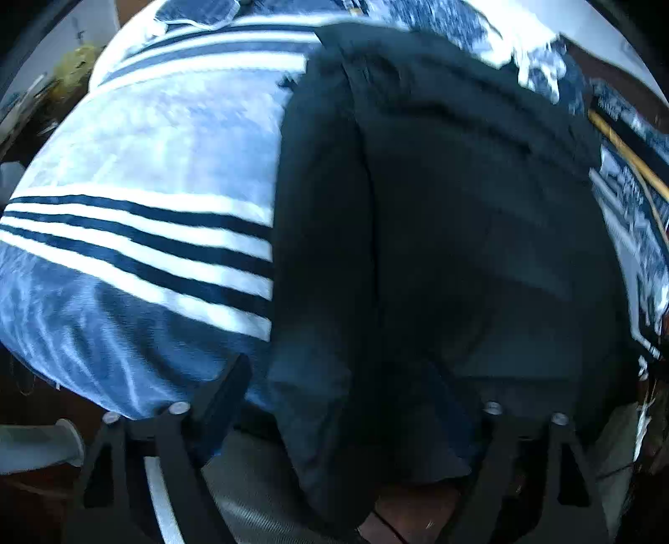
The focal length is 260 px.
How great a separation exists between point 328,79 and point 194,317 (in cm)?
24.5

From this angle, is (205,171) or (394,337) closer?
(394,337)

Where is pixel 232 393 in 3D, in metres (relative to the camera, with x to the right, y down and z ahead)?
(-0.037, 0.038, 0.083)

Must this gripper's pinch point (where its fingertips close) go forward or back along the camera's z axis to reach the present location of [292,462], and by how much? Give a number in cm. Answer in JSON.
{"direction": "back", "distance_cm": 2.2}

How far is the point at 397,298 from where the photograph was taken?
0.142 meters

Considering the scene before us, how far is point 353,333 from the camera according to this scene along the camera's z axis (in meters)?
0.124

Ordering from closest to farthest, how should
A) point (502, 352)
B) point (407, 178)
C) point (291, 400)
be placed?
point (291, 400) < point (502, 352) < point (407, 178)

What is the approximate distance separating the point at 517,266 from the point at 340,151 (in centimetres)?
15.0

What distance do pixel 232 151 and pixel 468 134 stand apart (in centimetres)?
21.3

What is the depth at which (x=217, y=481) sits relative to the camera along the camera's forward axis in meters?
0.088

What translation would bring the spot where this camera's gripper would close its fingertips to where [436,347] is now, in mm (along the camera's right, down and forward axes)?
(59, -1, 5)

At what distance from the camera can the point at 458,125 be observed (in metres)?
0.184

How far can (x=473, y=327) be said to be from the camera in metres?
0.139

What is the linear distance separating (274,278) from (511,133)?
298 mm

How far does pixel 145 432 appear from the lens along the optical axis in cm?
5.4

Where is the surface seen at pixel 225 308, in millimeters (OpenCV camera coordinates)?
(-66, 12, 147)

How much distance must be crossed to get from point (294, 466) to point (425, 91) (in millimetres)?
290

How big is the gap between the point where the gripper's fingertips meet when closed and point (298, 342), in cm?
2.2

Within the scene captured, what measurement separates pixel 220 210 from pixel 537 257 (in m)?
0.243

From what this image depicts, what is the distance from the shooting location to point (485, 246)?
0.504 ft

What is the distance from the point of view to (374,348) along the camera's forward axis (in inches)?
5.09

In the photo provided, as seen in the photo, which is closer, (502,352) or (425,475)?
(425,475)

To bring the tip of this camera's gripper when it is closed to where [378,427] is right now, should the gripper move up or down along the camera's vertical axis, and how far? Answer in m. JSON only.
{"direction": "down", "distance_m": 0.038}

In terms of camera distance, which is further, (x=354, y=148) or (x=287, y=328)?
(x=354, y=148)

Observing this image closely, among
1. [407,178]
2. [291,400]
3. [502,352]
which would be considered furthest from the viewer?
[407,178]

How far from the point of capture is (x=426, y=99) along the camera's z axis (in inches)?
6.78

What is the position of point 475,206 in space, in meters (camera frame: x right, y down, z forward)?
(0.104, -0.060, 0.161)
